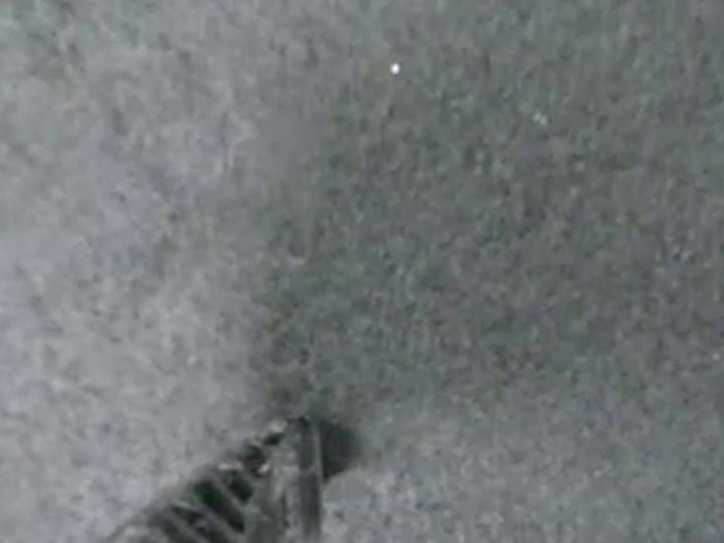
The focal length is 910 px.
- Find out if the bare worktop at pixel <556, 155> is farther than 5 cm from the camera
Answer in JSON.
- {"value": true}
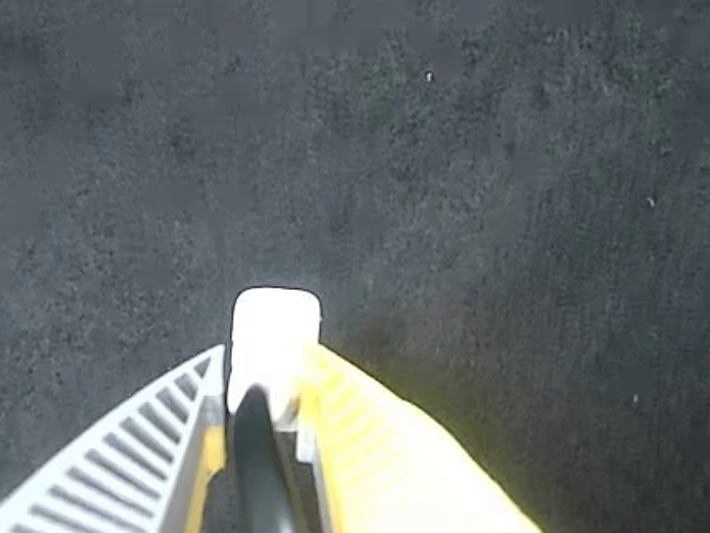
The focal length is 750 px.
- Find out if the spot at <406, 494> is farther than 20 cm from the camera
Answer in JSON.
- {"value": false}
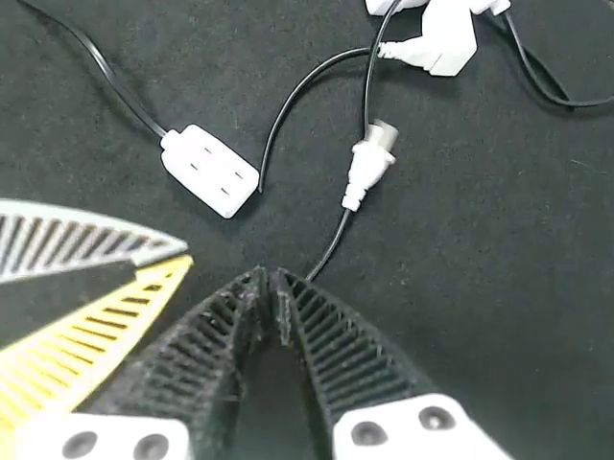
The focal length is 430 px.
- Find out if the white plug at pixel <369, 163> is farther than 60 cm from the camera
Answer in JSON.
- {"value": false}
